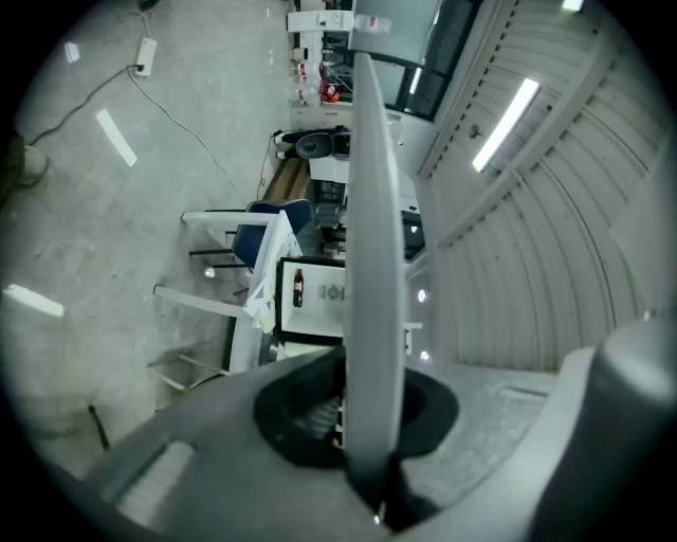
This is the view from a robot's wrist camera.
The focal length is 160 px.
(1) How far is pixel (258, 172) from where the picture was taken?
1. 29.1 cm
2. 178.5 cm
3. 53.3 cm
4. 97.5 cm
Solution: 2
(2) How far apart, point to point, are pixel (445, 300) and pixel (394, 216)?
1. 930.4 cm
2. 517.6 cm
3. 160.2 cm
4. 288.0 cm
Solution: 4
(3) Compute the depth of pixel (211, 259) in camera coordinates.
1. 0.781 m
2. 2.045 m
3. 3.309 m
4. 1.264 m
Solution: 4
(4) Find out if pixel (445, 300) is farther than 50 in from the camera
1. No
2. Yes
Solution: 2
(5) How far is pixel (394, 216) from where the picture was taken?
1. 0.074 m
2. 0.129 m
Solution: 1
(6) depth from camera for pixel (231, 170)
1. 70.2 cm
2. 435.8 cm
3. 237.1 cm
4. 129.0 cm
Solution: 4
